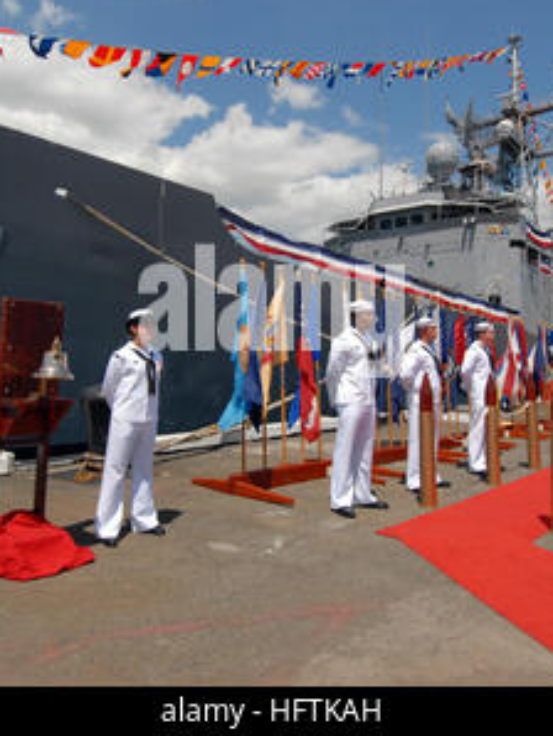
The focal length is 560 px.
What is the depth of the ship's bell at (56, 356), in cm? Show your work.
Edges: (57, 337), (57, 381)
True size ~ 29.0 cm
Size in the image = 381 - 337 = 44 px
Distance = focal length * true size / size in the image = 560 * 29.0 / 44 = 369.1 cm
